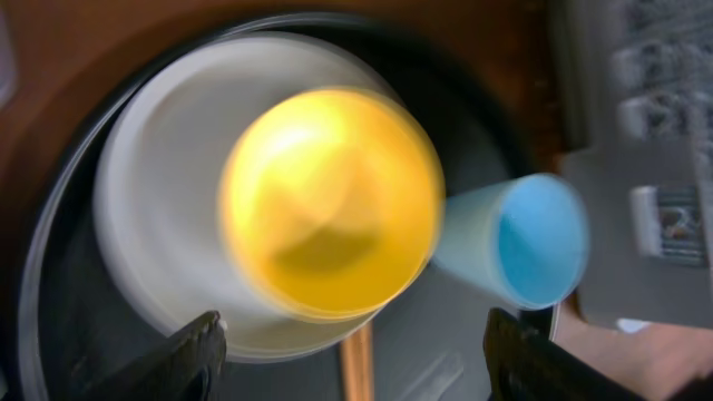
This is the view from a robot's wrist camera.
Input: Sweeping sideways from the photo's centre, which direction gets you to the edge without ever passing the black tray at (x=82, y=332), left or right?
1. left
2. right
Output: 2
Input: Viewed in portrait after an anticlockwise quarter-turn, does the black tray at (x=82, y=332) lie toward the top or bottom?
1. bottom
2. top
Output: 1
